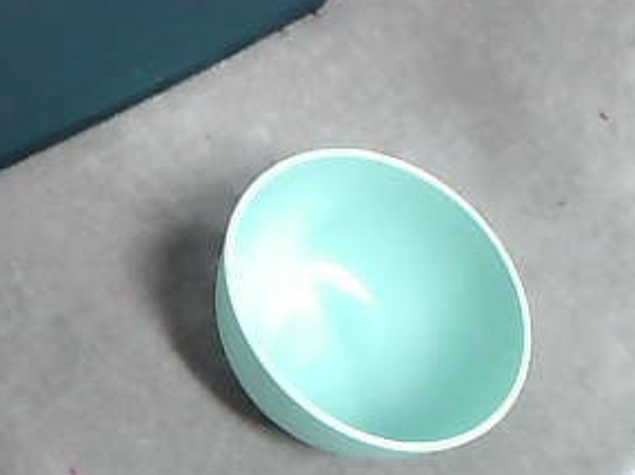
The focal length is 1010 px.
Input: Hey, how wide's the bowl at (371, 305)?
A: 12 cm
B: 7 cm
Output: A
